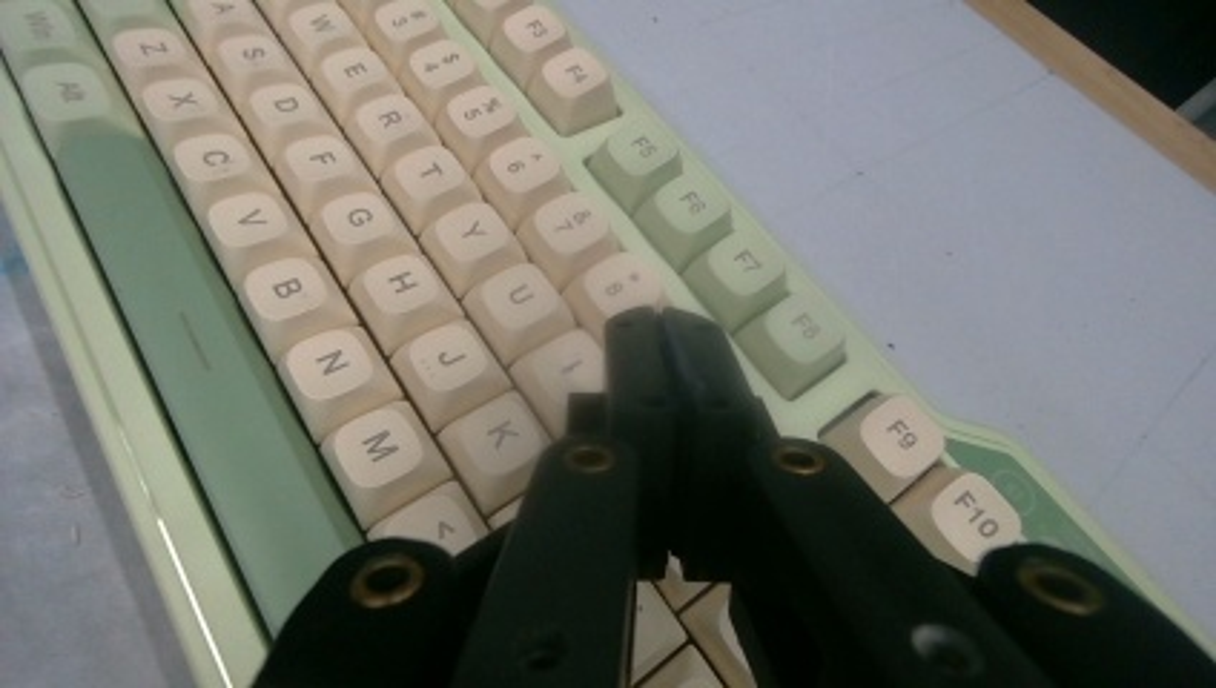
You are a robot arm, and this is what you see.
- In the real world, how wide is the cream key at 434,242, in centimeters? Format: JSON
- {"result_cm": 1.6}
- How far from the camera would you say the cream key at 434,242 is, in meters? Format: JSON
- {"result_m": 0.133}
